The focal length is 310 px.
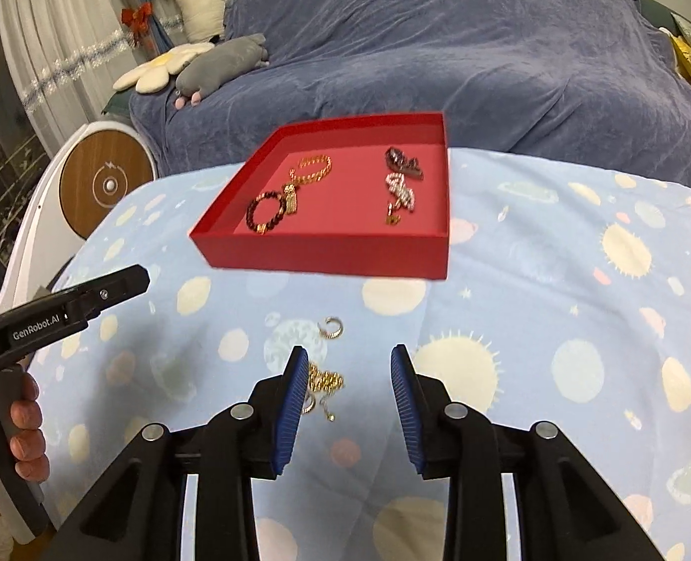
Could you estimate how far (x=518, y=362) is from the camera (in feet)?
0.602

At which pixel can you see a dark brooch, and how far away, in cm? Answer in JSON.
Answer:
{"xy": [403, 162], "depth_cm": 35.6}

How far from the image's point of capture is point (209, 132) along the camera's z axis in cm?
93.3

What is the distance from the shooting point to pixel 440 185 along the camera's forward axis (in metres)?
0.318

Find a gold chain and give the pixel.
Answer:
(326, 383)

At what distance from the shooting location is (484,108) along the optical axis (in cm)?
63.9

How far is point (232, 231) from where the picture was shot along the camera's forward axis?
0.340m

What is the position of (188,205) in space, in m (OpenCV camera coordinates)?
(-0.243, -0.114, 0.419)

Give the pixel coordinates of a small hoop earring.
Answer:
(330, 326)

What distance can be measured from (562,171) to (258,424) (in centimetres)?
40.8

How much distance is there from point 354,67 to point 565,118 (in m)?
0.630

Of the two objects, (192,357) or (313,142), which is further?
(313,142)

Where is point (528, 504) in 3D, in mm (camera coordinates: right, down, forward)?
(44, 55, 49)

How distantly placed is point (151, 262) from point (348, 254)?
28.2 centimetres

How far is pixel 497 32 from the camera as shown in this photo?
712mm

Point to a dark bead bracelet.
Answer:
(264, 211)

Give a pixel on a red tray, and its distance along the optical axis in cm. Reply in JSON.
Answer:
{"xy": [323, 251], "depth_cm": 24.6}

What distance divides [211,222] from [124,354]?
175 mm

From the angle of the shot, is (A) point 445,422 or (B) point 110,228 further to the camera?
(B) point 110,228

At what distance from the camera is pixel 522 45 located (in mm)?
682

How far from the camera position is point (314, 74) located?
814mm

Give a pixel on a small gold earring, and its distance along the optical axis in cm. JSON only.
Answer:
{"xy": [391, 218], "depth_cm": 29.7}
